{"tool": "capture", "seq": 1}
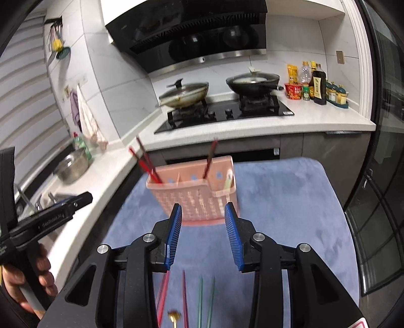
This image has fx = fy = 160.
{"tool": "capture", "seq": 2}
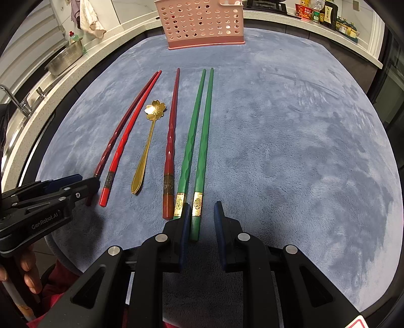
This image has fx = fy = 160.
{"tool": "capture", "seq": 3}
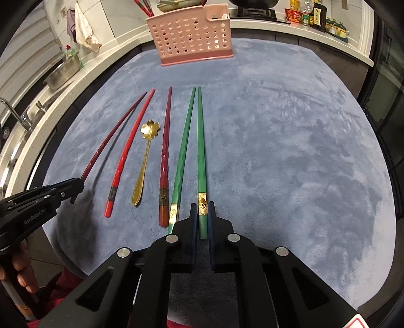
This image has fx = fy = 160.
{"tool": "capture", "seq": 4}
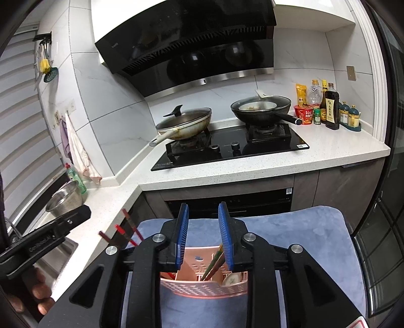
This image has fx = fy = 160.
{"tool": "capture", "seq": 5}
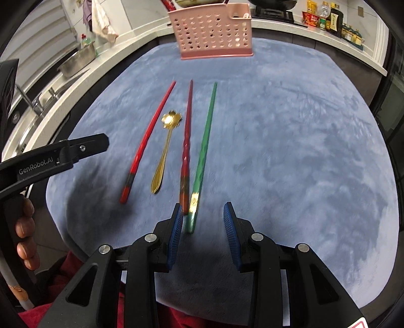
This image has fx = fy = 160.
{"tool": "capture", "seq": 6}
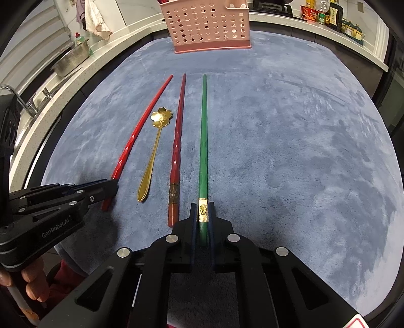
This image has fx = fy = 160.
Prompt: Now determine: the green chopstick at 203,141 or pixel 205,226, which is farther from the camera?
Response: the green chopstick at 203,141

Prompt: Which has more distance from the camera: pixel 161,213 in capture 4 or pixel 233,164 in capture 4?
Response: pixel 161,213 in capture 4

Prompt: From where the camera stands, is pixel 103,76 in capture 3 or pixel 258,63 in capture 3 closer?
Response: pixel 258,63 in capture 3

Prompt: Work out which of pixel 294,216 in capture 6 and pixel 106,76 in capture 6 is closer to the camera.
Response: pixel 294,216 in capture 6

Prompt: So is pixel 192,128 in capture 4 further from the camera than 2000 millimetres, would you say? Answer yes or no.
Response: no

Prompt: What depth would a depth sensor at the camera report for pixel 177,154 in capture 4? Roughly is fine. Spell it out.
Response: eight hundred nineteen millimetres

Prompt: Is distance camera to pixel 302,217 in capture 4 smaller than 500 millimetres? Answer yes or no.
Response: yes

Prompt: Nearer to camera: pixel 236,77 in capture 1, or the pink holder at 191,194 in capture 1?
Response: the pink holder at 191,194 in capture 1

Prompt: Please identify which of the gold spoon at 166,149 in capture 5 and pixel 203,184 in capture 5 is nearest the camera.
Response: pixel 203,184 in capture 5

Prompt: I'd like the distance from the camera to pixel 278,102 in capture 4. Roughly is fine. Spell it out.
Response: six hundred eighty millimetres

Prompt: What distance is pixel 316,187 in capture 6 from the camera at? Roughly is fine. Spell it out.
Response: one hundred seventeen millimetres

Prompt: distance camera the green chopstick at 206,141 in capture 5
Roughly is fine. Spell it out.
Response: one hundred eighty-five millimetres

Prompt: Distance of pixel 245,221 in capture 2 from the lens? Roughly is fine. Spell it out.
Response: one hundred fourteen millimetres

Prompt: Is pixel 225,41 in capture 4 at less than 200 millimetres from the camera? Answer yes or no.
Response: no

